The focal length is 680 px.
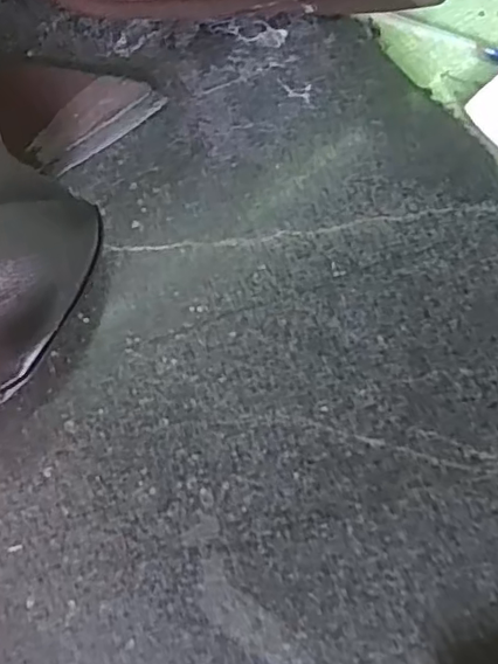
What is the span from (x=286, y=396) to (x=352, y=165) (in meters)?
0.10

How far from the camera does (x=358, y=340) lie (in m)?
0.28

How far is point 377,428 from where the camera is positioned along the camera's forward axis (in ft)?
0.91

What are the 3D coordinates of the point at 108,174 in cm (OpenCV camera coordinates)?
(-5.9, -6.6, 27.1)

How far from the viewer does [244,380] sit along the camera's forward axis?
27.1 cm

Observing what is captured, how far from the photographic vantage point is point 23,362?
0.720ft

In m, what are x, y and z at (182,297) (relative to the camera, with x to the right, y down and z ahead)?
(-0.027, -0.015, 0.270)

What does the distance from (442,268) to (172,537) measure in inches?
5.78

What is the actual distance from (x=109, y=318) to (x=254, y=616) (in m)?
0.12

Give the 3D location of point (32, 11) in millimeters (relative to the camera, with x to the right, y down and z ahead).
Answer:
(-96, -143, 273)

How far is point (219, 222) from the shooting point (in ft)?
0.91

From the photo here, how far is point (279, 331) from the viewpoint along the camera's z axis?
0.902 ft

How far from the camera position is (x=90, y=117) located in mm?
267

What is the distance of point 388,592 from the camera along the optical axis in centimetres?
27.0

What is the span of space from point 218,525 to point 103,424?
0.05 metres

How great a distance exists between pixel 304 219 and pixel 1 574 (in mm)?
175

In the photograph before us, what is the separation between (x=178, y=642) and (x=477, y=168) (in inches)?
8.45

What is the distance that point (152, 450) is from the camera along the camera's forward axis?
0.861 ft
